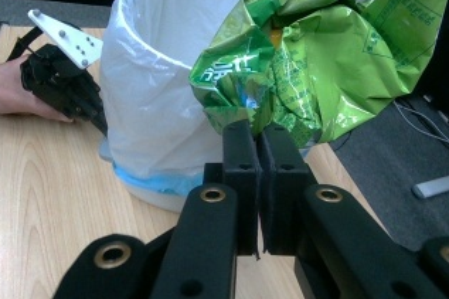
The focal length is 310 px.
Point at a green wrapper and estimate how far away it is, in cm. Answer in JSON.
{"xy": [315, 84], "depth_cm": 13.7}
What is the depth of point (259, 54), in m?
0.133
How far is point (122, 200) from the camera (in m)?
0.391
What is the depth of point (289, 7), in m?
0.136
